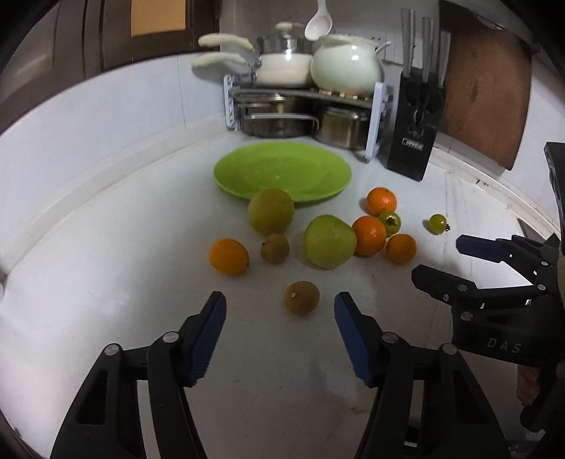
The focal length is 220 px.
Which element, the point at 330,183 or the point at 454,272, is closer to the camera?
the point at 454,272

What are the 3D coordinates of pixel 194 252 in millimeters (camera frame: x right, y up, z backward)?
(-94, -15, -225)

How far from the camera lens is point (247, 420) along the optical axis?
11.0 cm

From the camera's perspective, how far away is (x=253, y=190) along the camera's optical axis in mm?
296

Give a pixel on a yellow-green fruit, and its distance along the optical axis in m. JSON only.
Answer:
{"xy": [270, 211], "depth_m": 0.217}

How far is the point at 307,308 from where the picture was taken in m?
0.163

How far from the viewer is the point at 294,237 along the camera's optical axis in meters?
0.242

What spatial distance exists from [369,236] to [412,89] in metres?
0.293

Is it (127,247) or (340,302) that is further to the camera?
(127,247)

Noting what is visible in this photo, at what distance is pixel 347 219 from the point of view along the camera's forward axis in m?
0.267

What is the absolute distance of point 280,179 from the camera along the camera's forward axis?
0.331 meters

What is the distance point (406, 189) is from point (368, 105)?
0.556 feet

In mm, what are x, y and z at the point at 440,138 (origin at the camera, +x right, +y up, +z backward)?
(422, 265, -408)

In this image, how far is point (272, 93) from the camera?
411 mm

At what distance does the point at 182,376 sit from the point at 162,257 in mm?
190

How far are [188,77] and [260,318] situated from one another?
0.559 m

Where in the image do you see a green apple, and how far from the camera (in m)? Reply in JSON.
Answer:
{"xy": [329, 242], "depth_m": 0.183}

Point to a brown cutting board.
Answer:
(487, 95)

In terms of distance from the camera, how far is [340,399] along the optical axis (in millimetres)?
120

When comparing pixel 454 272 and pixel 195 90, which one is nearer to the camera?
pixel 454 272

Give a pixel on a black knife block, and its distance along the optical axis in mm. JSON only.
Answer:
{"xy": [417, 131], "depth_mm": 312}

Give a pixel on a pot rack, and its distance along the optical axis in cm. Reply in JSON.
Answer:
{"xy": [304, 106], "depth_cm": 45.2}

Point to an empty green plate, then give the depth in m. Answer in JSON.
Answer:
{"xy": [283, 173], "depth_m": 0.348}
